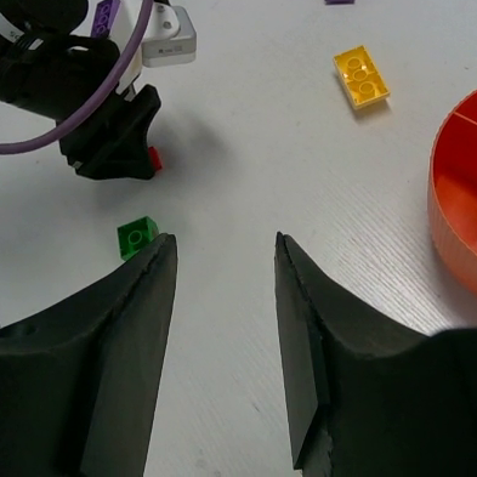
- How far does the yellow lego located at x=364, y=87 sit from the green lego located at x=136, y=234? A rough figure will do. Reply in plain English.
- The real-world distance between the green lego located at x=136, y=234 and the yellow lego located at x=364, y=87 is approximately 246 mm.
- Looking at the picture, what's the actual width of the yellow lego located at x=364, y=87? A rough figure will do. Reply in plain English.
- The yellow lego located at x=364, y=87 is approximately 32 mm in width.
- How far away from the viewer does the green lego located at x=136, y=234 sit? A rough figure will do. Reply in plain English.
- The green lego located at x=136, y=234 sits 432 mm from the camera.
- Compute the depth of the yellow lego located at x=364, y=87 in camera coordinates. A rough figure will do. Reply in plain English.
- The distance between the camera and the yellow lego located at x=364, y=87 comes out to 431 mm.
